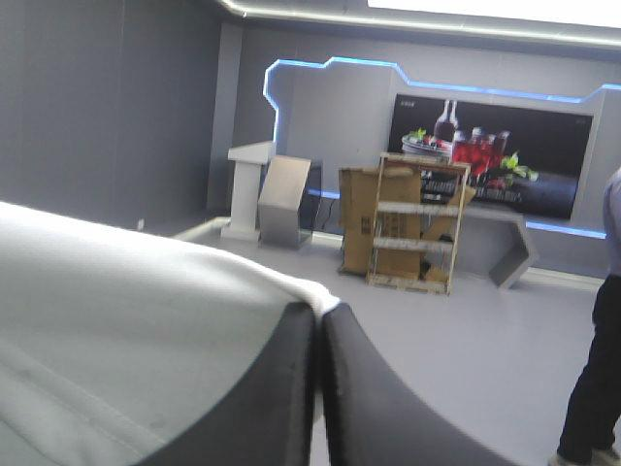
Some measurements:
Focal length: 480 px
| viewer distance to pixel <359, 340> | 97 mm |
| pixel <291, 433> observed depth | 67 mm |
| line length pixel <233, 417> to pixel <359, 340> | 34 mm |
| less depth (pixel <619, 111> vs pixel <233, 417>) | pixel <233, 417> |
